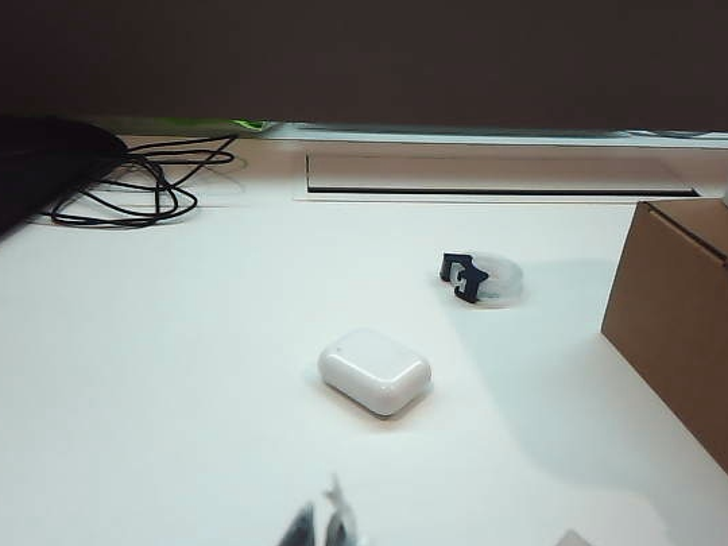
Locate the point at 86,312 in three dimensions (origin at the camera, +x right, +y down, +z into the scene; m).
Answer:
(-0.167, 0.024, 0.375)

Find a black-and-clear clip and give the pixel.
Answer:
[477, 277]

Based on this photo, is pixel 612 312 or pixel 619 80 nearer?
pixel 612 312

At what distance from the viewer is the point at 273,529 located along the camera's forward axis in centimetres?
25.2

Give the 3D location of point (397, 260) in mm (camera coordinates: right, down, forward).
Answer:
(24, -9, 450)

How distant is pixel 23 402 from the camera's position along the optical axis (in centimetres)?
30.7

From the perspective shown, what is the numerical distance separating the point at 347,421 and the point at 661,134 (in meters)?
0.605

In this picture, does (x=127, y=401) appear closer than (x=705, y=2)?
Yes

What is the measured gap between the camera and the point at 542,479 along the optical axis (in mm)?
281

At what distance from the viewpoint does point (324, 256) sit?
0.450m

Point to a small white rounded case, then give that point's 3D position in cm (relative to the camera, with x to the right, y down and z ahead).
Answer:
(376, 372), at (0.6, 5.1, 30.8)

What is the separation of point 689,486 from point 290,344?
21.8 centimetres

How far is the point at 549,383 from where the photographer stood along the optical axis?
339 millimetres

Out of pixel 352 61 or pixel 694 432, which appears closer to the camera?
pixel 694 432

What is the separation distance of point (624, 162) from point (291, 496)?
55.3cm

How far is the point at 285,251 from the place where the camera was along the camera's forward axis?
1.488 ft

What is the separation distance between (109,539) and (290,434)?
8.8cm

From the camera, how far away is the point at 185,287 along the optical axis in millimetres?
404

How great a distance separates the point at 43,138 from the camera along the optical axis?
22.72 inches
